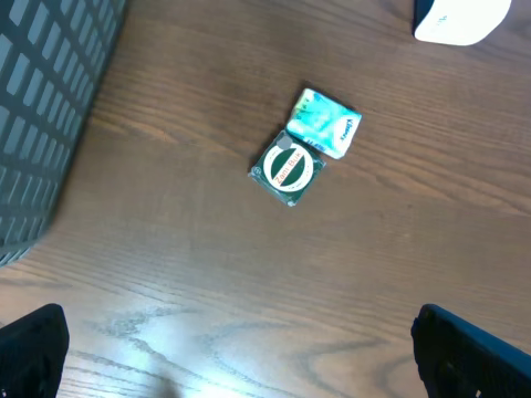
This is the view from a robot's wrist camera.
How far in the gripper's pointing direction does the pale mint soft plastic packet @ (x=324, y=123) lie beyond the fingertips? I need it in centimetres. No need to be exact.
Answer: 33 centimetres from the fingertips.
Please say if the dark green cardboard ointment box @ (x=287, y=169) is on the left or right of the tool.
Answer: Looks like right.
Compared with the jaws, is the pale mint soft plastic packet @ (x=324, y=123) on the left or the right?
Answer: Right, I think.
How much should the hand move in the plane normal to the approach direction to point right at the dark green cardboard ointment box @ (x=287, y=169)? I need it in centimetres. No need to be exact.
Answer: Move the gripper 6 centimetres to the right and 7 centimetres down.
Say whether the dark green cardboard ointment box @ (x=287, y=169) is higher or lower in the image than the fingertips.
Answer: The dark green cardboard ointment box @ (x=287, y=169) is higher in the image.
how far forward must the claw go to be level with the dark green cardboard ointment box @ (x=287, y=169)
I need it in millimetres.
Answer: 304 millimetres in the pointing direction.
